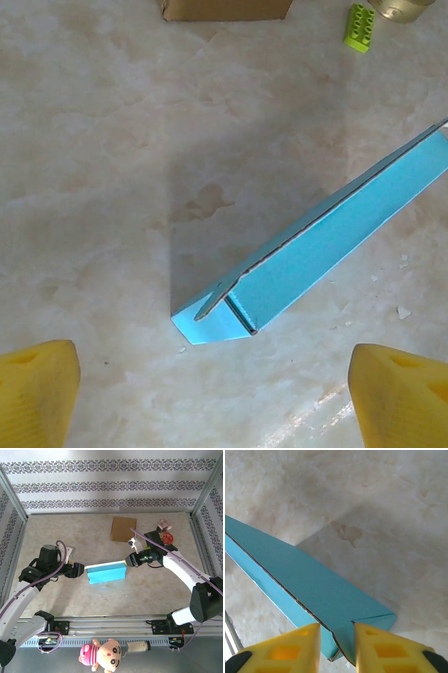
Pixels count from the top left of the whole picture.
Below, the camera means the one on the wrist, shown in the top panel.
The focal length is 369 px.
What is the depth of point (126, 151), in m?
0.323
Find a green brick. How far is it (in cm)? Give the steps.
Location: (359, 26)
Opposite edges: (346, 26), (372, 30)
Apparent span = sqrt((372 - 346)^2 + (30 - 26)^2) = 26 px
Actual span: about 3.3 cm
Distance = focal length * actual span / apparent span = 369 * 3.3 / 26 = 46.8 cm
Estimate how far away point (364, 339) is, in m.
0.330
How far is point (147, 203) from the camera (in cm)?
31.4
